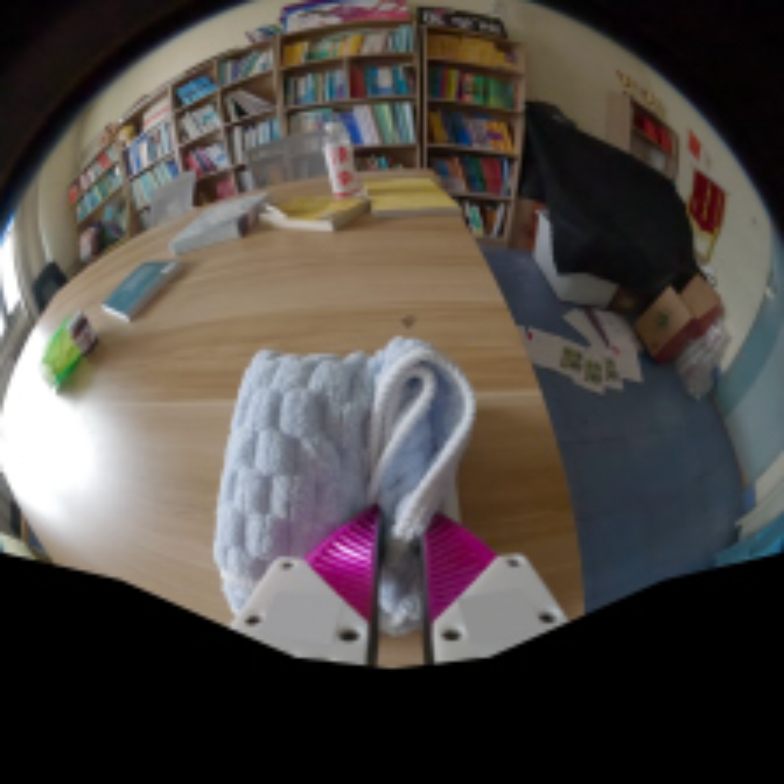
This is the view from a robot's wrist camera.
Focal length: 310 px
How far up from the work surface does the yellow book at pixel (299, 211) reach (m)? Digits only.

0.042

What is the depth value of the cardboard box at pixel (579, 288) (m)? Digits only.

1.398

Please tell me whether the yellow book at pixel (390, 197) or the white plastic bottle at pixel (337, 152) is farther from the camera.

yellow book

